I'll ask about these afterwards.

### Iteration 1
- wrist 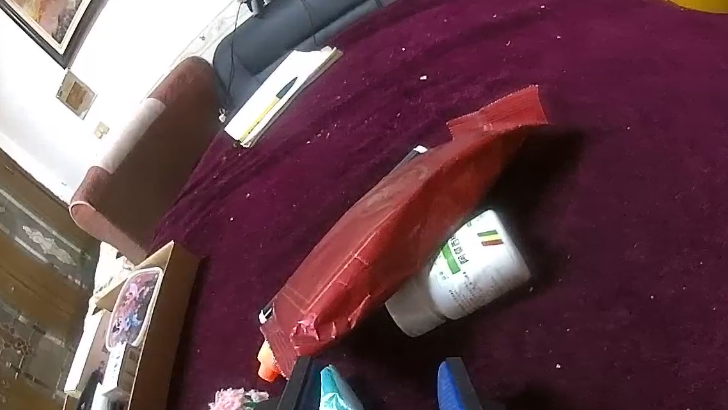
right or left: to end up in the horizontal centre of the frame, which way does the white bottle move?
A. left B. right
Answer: A.

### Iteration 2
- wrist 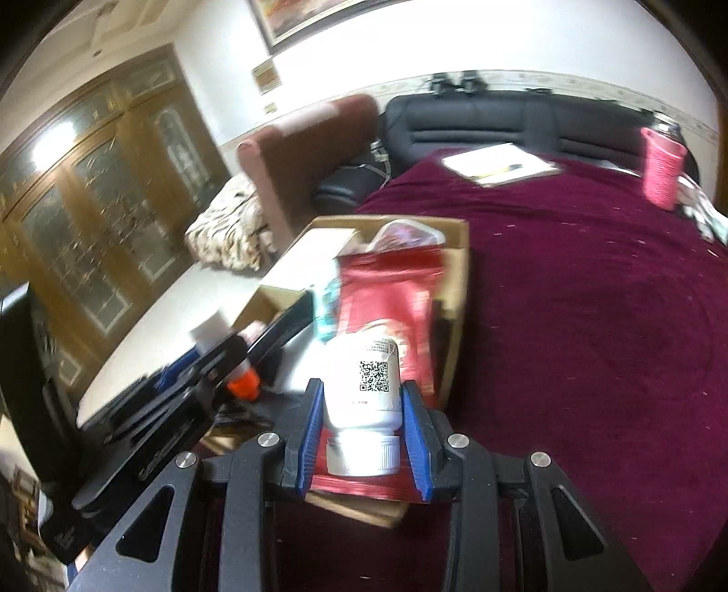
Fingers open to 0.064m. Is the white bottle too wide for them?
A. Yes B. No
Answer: B.
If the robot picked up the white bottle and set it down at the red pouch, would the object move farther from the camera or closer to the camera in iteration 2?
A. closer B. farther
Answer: B.
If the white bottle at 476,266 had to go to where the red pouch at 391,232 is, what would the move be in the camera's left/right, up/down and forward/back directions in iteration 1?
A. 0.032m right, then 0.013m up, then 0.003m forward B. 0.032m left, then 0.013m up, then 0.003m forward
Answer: B.
